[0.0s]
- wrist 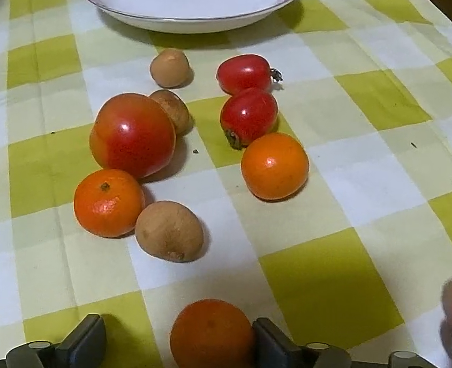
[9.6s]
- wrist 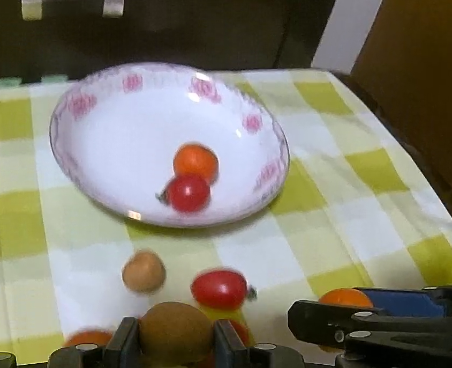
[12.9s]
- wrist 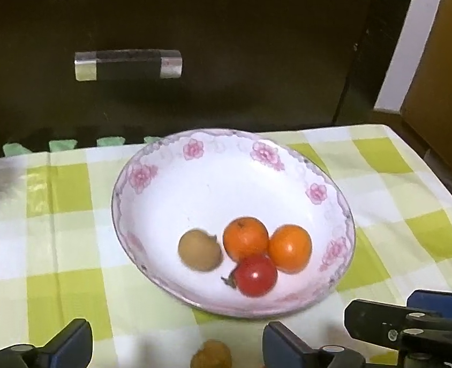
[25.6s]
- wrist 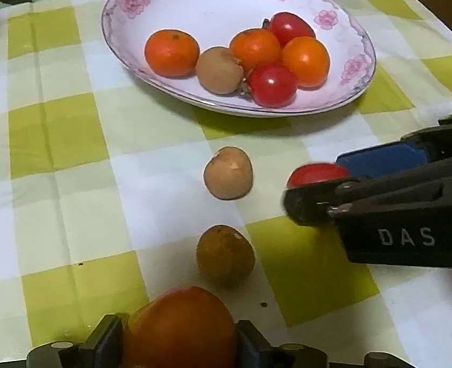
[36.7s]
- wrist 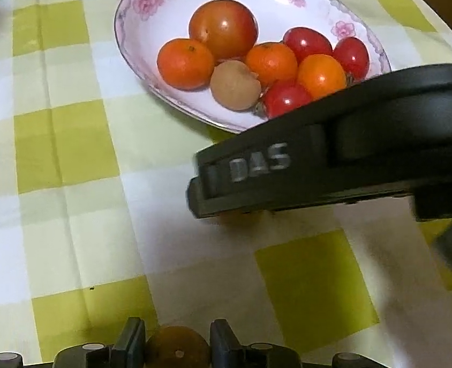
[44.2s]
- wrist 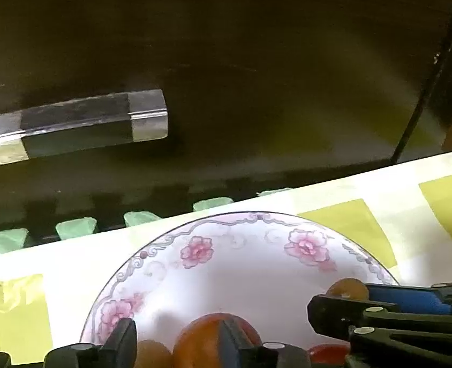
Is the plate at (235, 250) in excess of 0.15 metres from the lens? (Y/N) Y
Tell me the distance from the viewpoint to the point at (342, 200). ~0.276 metres
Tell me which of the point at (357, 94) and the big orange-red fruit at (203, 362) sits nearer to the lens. the big orange-red fruit at (203, 362)
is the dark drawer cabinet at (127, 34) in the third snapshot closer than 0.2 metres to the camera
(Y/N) N
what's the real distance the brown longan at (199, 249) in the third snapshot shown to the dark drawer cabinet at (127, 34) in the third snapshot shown ~0.189 metres
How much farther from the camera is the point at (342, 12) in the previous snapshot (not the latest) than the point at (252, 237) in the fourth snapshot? 0.086 metres
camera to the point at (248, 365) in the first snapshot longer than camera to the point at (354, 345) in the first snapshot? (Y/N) N
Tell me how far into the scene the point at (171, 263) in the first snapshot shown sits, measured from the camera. ~0.179 metres
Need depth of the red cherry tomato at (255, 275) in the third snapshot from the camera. ~0.256 metres
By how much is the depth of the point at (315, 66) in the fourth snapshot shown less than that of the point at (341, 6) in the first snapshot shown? 0.106 metres
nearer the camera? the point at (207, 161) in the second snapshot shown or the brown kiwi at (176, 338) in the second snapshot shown the brown kiwi at (176, 338) in the second snapshot shown
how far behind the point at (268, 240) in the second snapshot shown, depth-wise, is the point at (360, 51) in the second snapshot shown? ~0.698 metres
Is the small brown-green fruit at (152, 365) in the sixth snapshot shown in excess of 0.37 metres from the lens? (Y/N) N
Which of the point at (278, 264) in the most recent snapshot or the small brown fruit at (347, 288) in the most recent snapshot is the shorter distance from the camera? the small brown fruit at (347, 288) in the most recent snapshot
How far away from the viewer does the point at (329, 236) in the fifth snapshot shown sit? ~0.214 metres
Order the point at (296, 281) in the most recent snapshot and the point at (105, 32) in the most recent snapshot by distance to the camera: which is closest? the point at (105, 32) in the most recent snapshot
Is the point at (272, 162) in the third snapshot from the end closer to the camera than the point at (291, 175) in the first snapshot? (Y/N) N
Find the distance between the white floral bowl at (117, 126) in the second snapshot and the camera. ~0.321 metres
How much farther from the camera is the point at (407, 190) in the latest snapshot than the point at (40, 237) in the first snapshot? 0.110 metres
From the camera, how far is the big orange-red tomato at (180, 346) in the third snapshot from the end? ~0.118 metres
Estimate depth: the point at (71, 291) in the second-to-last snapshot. ~0.168 metres
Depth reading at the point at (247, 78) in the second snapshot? ~0.429 metres
